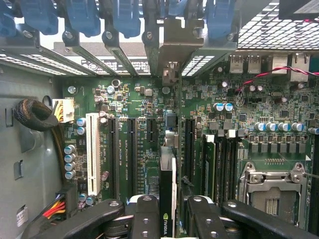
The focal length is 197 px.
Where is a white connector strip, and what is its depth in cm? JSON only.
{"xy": [92, 152], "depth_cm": 20.4}
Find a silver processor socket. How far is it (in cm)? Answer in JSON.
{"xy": [271, 191], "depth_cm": 21.6}
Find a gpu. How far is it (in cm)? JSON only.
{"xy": [168, 199], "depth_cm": 12.0}
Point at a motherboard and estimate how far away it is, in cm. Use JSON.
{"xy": [150, 100], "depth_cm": 21.0}
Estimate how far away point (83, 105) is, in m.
0.209
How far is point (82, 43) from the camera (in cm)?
10.4
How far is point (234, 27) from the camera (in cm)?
9.7
